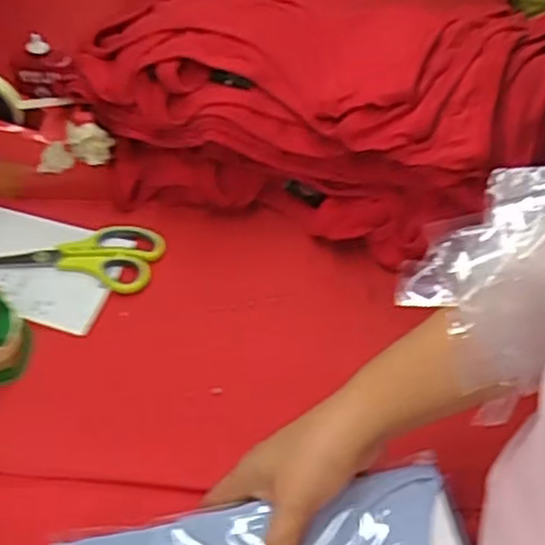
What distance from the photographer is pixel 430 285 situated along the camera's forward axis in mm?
369

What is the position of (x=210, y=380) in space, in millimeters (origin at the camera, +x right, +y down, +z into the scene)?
(-53, 93, 632)

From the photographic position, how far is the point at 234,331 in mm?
659

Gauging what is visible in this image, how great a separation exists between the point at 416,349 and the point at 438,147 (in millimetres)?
239

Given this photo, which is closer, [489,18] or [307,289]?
[307,289]

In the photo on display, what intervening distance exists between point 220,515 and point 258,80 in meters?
0.382

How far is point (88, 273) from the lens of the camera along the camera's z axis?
68.2cm

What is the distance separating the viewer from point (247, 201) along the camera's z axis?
0.719 m

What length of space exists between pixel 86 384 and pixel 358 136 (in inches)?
12.42

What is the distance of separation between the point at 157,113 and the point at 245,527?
37.6 centimetres

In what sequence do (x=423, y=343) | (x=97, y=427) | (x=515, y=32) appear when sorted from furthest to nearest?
(x=515, y=32) → (x=97, y=427) → (x=423, y=343)

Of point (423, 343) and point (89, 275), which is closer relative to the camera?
point (423, 343)

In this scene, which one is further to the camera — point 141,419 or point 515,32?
point 515,32

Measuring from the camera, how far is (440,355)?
456mm

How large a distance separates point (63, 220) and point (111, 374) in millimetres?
180

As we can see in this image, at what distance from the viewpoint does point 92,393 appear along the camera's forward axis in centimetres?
62.0

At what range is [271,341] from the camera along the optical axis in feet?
2.149

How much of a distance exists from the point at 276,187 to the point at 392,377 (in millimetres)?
294

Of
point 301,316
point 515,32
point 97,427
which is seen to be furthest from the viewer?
point 515,32

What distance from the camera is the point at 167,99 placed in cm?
67.3

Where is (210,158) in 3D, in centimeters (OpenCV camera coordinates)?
(-5.7, -10.6, 69.3)

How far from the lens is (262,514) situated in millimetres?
486

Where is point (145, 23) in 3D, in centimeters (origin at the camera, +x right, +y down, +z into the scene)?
(-12.1, -23.8, 71.5)
